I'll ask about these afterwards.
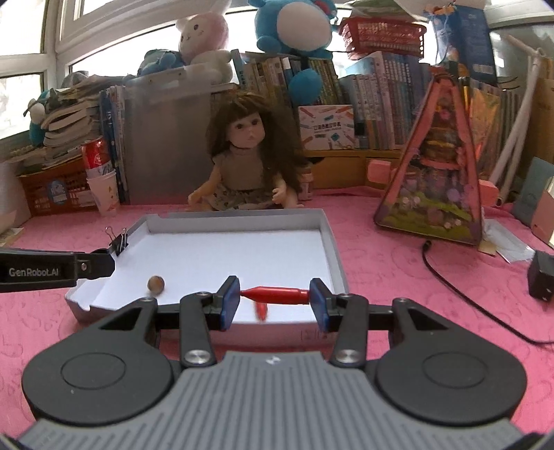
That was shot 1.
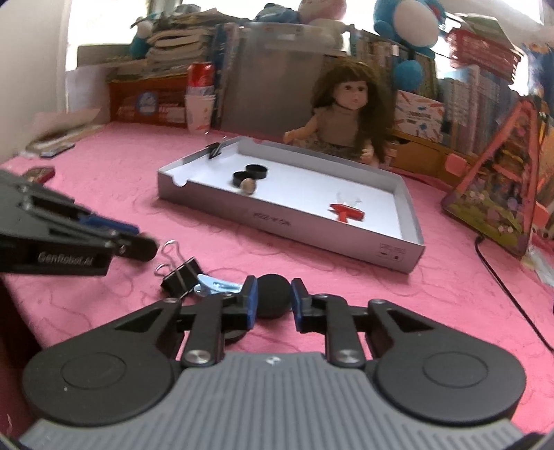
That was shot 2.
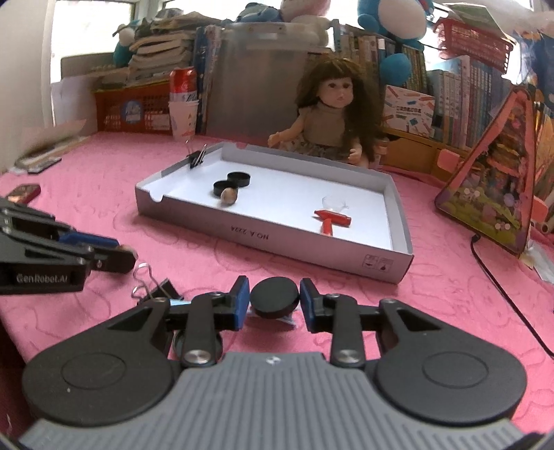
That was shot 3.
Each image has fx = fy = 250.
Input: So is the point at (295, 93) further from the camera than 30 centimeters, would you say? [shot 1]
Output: Yes.
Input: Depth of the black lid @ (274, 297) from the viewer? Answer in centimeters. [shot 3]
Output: I'd say 15.0 centimeters.
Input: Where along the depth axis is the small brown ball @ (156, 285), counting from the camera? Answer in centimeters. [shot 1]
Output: Close to 26.9 centimeters.
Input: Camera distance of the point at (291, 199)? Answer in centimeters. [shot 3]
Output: Roughly 34.3 centimeters.
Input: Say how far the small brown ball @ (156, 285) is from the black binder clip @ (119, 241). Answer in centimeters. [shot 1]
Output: approx 11.3 centimeters
